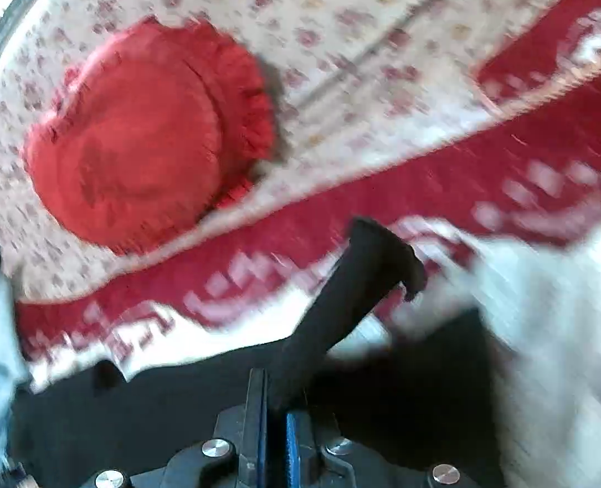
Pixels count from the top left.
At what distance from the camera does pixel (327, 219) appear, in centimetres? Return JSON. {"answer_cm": 28.6}
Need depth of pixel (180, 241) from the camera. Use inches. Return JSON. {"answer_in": 18.6}
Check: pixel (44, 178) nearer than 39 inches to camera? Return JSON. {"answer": true}
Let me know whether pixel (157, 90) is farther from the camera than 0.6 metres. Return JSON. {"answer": false}
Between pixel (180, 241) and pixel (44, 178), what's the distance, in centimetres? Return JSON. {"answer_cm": 25.3}
